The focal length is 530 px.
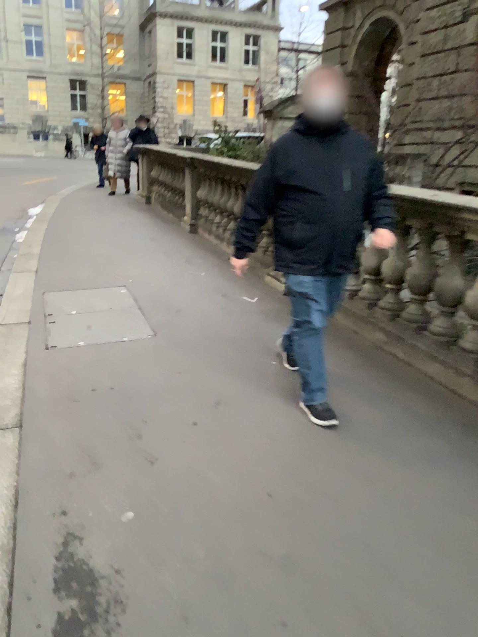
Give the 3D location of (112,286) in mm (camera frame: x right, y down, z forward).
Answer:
(-1158, -233, 4836)

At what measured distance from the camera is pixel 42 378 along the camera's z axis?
3.07 metres

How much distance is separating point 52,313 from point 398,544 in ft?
10.3

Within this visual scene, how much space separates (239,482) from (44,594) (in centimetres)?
83

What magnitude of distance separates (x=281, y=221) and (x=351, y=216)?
0.35m

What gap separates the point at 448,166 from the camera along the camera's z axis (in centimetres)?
418

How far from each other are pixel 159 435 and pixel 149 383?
0.56 meters

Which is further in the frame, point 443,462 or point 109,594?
point 443,462

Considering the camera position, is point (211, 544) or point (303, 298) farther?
point (303, 298)

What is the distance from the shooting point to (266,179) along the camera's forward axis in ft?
8.73

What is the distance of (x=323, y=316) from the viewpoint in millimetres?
2828

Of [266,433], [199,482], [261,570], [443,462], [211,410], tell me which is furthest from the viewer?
[211,410]

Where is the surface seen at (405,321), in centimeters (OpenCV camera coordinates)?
(109, 6, 343)

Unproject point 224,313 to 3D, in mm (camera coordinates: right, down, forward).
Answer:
(-111, 16, 4188)

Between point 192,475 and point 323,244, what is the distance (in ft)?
4.14

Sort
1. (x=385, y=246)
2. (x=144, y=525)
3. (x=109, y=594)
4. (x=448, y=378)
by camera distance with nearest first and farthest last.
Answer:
(x=109, y=594), (x=144, y=525), (x=448, y=378), (x=385, y=246)

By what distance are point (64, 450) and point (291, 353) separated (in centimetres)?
127

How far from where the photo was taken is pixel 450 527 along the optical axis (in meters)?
1.97

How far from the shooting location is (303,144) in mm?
2582

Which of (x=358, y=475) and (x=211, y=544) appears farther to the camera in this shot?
(x=358, y=475)

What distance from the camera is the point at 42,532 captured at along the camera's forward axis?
6.23 ft

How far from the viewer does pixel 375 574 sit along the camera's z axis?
68.6 inches

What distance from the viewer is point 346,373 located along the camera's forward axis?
3.23 meters
